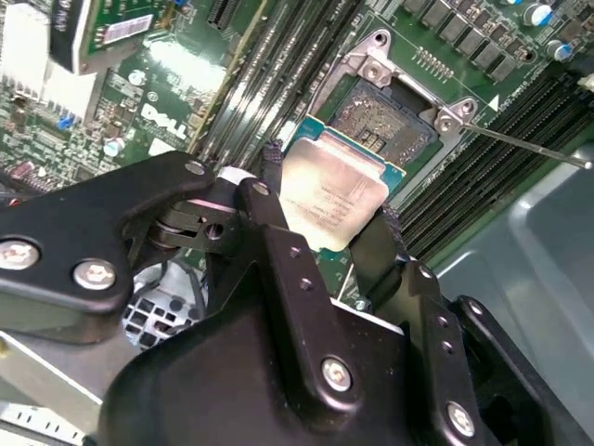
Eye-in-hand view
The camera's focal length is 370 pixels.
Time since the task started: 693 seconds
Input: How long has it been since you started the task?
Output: It has been 693 seconds since I started the task.
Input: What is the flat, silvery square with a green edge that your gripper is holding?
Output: It is a computer processor, or CPU.
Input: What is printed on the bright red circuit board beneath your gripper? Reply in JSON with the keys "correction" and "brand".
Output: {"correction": "The circuit board is green, not bright red.", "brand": "Dell"}
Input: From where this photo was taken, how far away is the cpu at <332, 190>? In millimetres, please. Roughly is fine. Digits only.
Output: 144
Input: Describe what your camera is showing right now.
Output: A black robotic gripper holds a CPU near an open socket on a green motherboard, with long memory slots on both sides.
